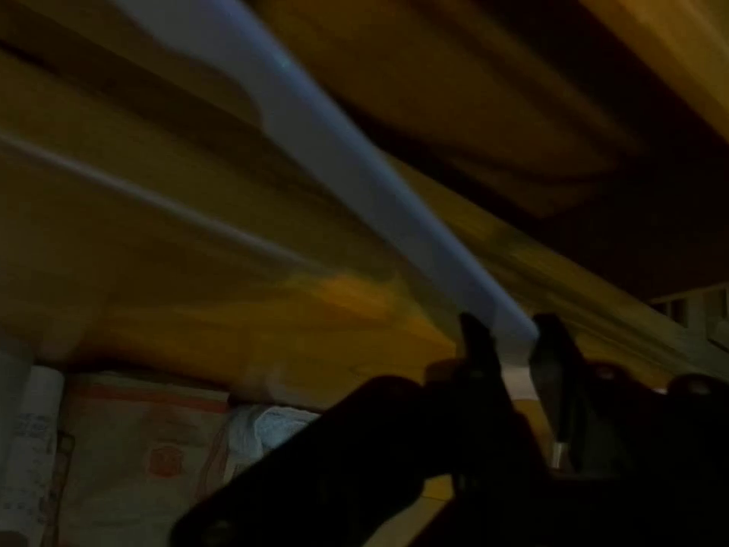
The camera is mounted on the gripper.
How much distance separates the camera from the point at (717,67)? 8.8 in.
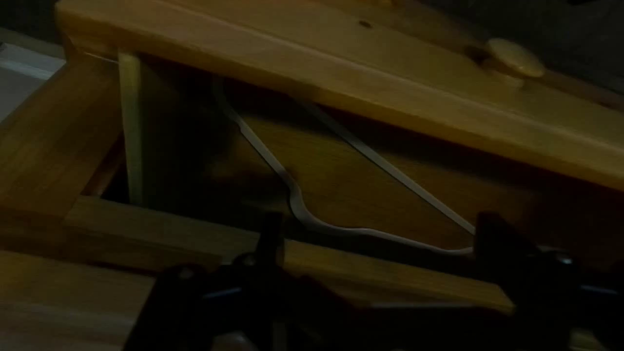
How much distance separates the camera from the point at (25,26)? 32.3 in.
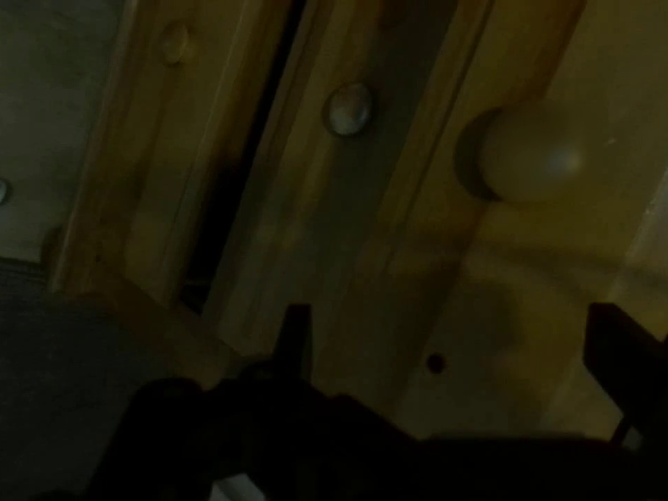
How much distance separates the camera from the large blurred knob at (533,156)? 8.2 in.
